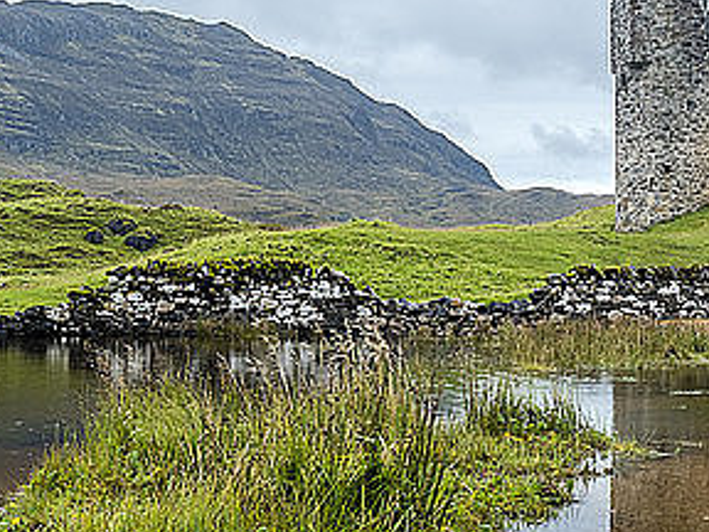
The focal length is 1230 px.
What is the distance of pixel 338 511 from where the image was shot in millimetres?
7278

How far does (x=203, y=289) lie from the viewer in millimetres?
25645

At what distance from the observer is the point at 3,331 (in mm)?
28218

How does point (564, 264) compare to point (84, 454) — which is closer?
point (84, 454)

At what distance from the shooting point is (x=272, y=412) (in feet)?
28.4

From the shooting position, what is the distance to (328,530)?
708cm

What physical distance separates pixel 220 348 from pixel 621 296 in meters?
9.40

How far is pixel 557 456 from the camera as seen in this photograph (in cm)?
1168

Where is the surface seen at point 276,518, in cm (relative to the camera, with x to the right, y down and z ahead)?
(-45, 146, 703)

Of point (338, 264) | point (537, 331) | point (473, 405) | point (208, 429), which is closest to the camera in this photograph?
point (208, 429)

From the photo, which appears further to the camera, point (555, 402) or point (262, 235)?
point (262, 235)

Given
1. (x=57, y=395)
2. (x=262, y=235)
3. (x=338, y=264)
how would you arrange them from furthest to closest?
(x=262, y=235) → (x=338, y=264) → (x=57, y=395)

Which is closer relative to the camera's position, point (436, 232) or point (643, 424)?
point (643, 424)

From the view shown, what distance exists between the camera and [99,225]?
6226 centimetres

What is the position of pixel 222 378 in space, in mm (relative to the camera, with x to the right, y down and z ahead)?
(-1452, 1243, 13586)

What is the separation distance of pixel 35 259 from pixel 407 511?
4679cm

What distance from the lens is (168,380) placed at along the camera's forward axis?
1402 cm

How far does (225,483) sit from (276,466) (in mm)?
434

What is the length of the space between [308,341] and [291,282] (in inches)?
93.3

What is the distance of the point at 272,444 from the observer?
7.95 m

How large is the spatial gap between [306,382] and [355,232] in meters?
20.0

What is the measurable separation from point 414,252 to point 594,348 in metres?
9.02

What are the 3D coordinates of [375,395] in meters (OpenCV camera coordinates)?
(0.14, 0.89, 8.40)
